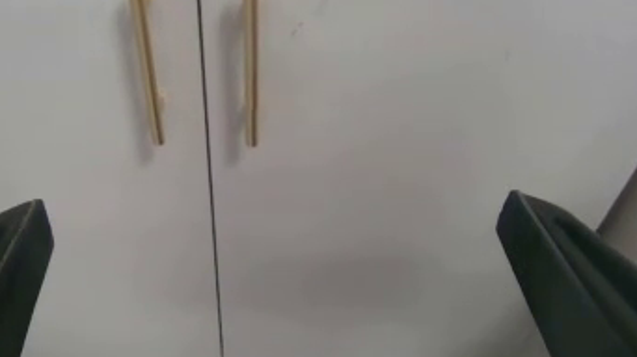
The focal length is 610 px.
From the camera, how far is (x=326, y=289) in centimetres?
71.0

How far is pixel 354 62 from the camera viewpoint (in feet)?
1.643

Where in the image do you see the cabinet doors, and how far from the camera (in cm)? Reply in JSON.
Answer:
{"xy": [384, 144], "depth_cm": 56.5}

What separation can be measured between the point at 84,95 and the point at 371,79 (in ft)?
0.770

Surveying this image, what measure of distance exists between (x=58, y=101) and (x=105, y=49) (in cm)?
6.8

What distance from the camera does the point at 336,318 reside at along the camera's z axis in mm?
754

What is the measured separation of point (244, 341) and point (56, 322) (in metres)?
0.240

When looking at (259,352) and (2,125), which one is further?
(259,352)

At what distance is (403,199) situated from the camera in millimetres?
618

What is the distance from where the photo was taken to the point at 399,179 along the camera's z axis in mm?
597

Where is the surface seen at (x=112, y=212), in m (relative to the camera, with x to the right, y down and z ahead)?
(-0.207, 0.033, 0.592)

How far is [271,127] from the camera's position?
53.8 centimetres

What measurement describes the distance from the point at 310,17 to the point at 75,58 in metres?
0.184

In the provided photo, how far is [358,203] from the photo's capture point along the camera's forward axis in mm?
614

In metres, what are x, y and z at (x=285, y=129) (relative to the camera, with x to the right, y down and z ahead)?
(-0.030, -0.043, 0.541)

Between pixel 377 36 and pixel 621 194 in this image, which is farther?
pixel 621 194

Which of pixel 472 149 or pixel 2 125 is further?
pixel 472 149

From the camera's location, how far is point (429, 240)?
2.183ft
